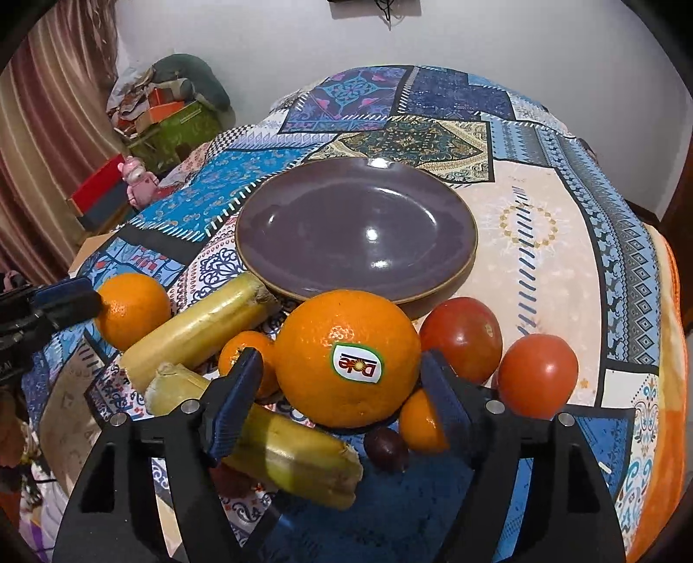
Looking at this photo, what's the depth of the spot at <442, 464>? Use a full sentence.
The estimated depth of the spot at <442, 464> from the camera is 10.3 centimetres.
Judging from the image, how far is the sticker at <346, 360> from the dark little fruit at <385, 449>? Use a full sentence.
Measured in 3D, the distance from the sticker at <346, 360> to the dark little fruit at <385, 449> is 5.1 centimetres.
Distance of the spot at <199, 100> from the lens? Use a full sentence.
The spot at <199, 100> is at a depth of 110.5 centimetres.
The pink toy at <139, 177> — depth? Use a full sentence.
The z-distance from the camera to the pink toy at <139, 177> is 68.4 centimetres.
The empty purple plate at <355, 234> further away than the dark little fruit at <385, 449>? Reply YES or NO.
YES
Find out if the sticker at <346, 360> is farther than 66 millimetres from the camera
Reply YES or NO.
YES
